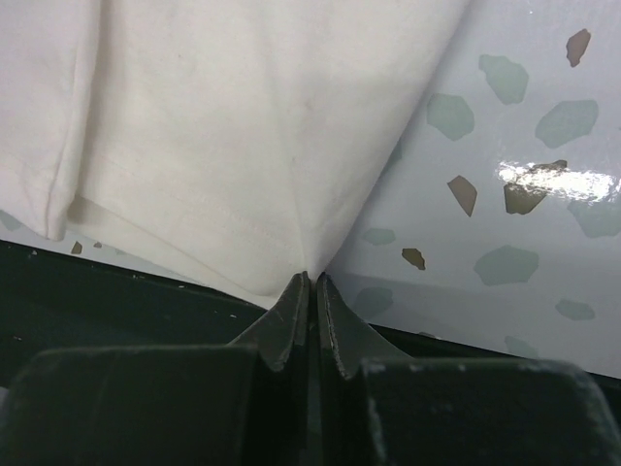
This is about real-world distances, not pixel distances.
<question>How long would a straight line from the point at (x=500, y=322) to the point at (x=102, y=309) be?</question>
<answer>Around 0.189 meters.</answer>
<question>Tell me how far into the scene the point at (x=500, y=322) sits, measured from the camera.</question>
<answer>Around 0.136 meters.</answer>
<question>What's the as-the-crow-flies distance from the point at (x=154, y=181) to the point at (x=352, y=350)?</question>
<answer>Around 0.114 meters.</answer>
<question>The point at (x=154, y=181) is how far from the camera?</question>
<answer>Around 0.152 meters.</answer>
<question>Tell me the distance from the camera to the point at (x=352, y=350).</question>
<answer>Around 0.077 meters.</answer>
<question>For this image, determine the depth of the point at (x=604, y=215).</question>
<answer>Around 0.113 meters.</answer>
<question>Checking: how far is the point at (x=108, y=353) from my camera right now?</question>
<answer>Around 0.034 meters.</answer>
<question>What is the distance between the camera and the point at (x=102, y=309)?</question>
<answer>Around 0.198 meters.</answer>
